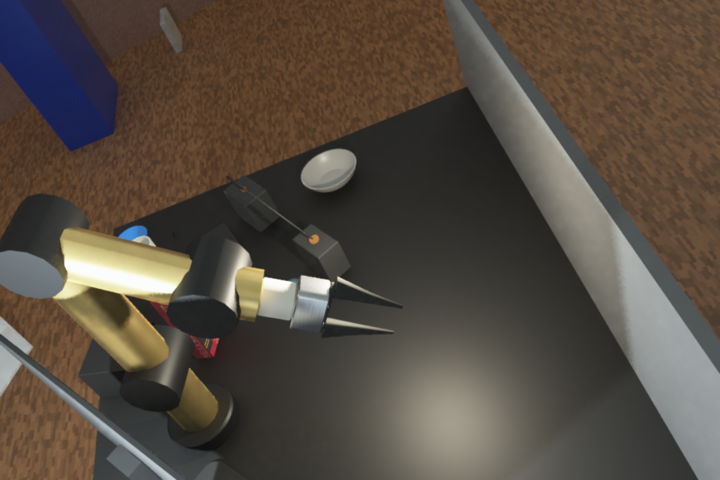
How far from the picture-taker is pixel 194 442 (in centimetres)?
130.7

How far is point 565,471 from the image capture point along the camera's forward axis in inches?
43.10

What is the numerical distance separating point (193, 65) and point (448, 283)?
336.1 cm

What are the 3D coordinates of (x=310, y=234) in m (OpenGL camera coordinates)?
(-0.100, 0.011, -1.513)

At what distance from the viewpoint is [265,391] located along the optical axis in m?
1.378

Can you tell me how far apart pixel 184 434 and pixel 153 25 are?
13.183 feet

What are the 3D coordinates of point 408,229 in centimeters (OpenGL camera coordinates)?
(10.1, 2.3, -154.8)

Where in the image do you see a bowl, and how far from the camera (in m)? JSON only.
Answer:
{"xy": [329, 170], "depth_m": 1.762}

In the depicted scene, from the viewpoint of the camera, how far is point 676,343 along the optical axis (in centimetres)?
87.6

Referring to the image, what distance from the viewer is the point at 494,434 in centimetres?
117.1

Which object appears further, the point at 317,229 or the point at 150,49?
the point at 150,49

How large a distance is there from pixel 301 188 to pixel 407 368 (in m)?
0.611

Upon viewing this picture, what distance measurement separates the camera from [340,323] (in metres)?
1.102

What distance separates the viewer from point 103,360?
1456mm

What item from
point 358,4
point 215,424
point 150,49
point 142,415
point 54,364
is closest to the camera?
point 215,424

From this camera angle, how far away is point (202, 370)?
146.7 centimetres

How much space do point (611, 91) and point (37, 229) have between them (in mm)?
2554

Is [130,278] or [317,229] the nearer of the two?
[130,278]
